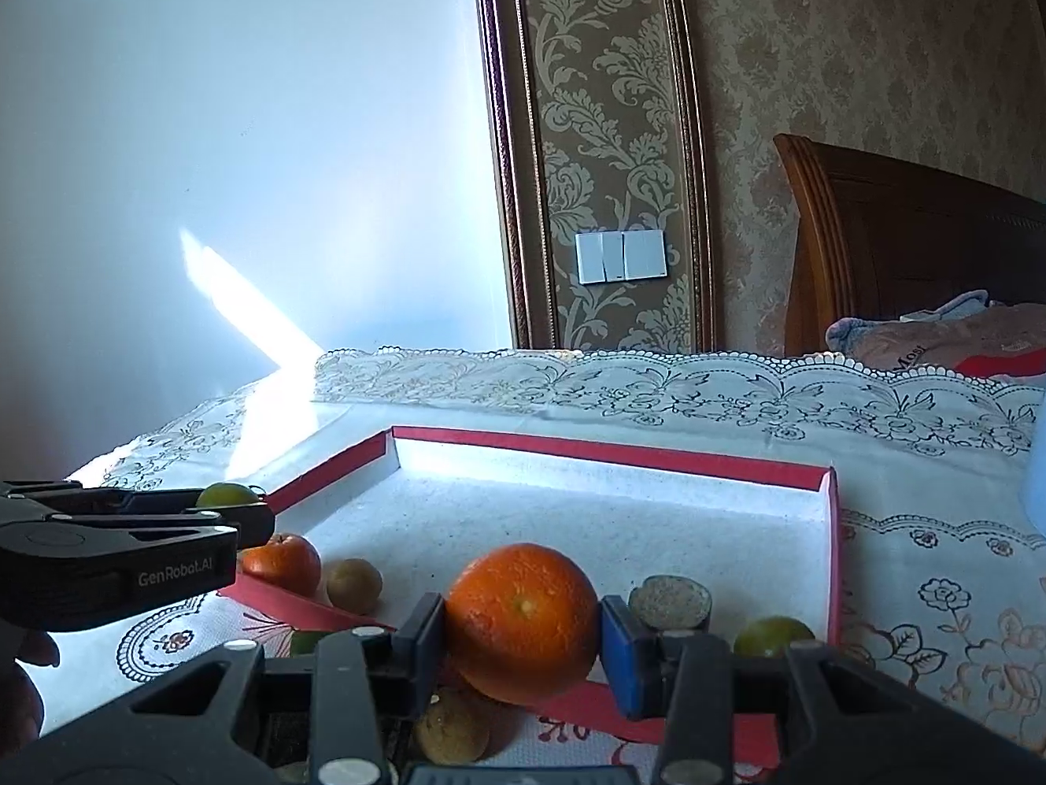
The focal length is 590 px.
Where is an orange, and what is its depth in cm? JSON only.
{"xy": [523, 609], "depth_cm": 13.0}
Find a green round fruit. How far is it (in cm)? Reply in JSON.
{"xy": [234, 492], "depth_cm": 24.2}
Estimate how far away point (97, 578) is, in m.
0.120
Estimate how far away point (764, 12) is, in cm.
93.8
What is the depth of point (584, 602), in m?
0.134
